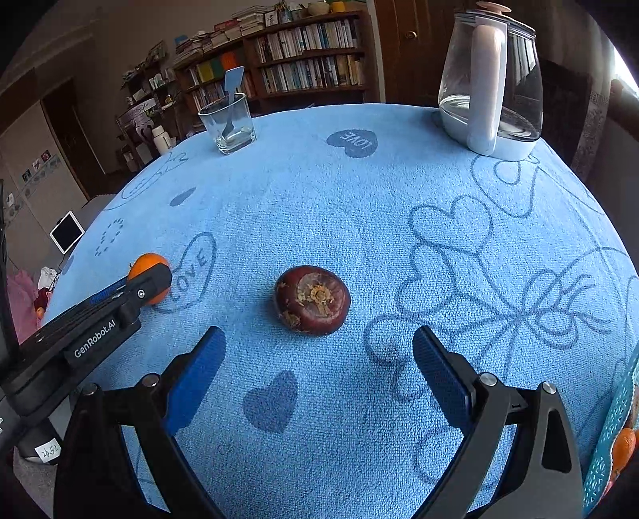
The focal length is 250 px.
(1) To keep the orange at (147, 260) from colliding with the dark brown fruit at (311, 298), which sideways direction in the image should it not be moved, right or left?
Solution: Right
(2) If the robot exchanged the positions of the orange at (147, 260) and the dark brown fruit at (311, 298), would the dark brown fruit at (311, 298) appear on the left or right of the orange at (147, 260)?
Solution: Left
